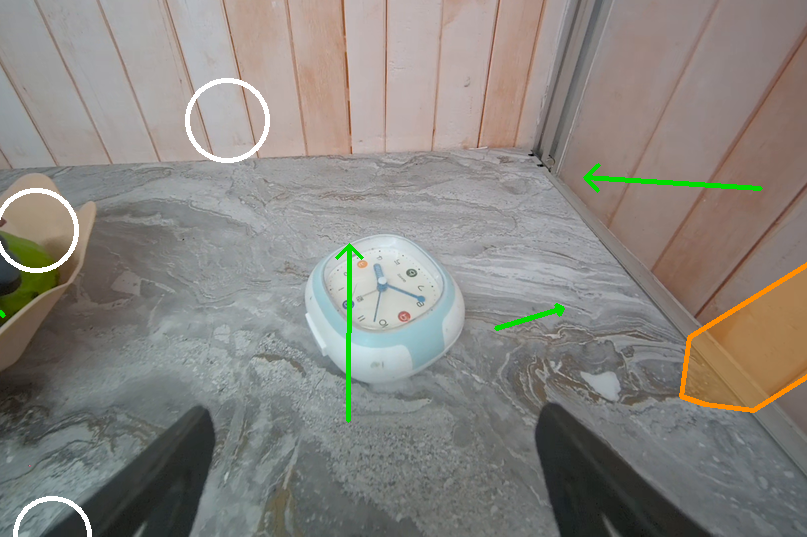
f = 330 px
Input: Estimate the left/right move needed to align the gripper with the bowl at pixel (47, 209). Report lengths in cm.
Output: left: 26.3
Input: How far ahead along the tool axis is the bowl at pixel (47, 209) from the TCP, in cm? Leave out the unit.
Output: 19.4
